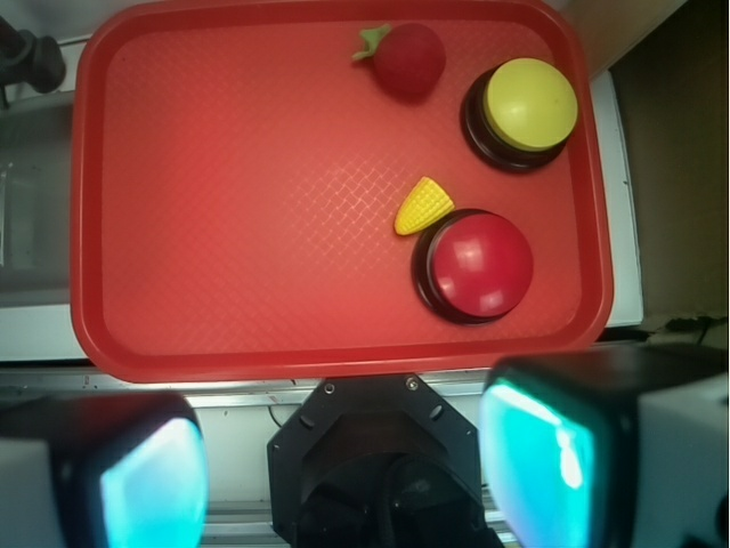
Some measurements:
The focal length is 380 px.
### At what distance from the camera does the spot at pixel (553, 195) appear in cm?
29.3cm

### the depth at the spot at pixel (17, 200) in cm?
28.3cm

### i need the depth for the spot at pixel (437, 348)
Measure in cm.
28.0cm

